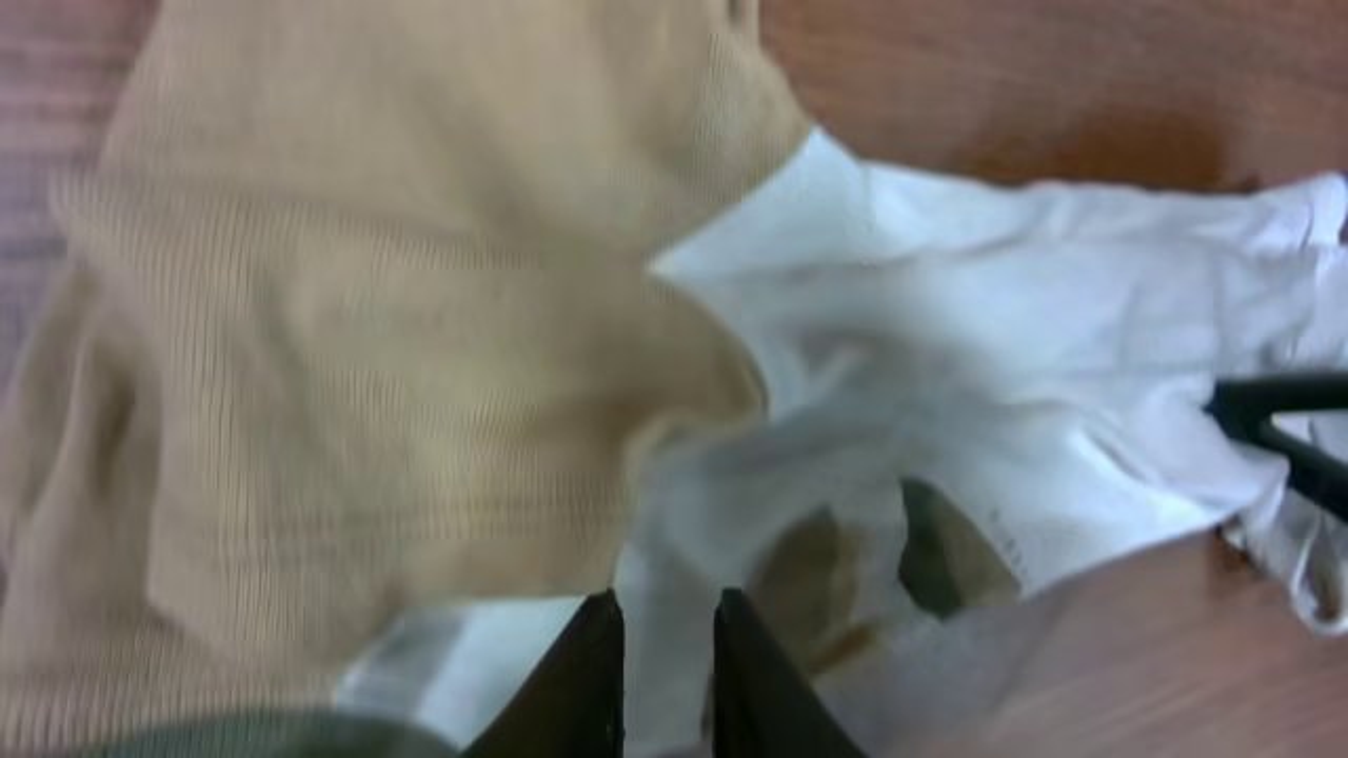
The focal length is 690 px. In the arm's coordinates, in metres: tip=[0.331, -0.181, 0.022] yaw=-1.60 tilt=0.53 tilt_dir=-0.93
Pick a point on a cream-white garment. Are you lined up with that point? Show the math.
Cream-white garment: at (995, 329)
Spot straight below the gripper: (608, 556)
Offset right in the picture ≈ 0.092 m
Offset up in the picture ≈ 0.038 m
Picture right, in the arm's axes = (cos(yaw), sin(yaw)) = (cos(-1.60), sin(-1.60)) = (-0.029, -1.000)
Picture up, in the arm's axes = (-sin(yaw), cos(yaw)) = (1.000, -0.029)
Move = offset right × picture right + offset up × picture up = 0.092 × (-0.029, -1.000) + 0.038 × (1.000, -0.029) = (0.035, -0.093) m
New position = tip + move = (0.331, -0.181) + (0.035, -0.093) = (0.366, -0.274) m
Distance to move = √(0.035² + (-0.093)²) = 0.099 m
Lined up (within 0.02 m)? 0.099 ≥ 0.02, so no
